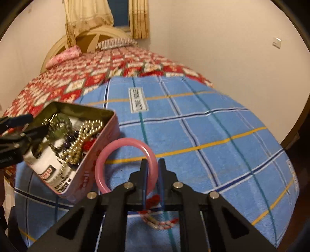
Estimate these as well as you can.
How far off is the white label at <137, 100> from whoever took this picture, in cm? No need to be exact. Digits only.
27
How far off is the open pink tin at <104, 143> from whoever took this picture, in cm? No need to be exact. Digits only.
15
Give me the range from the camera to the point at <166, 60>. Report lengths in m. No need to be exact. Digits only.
0.66
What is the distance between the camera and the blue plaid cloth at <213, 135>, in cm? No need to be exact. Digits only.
20
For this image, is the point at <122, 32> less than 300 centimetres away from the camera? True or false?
True.
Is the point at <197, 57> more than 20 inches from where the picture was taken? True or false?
True.
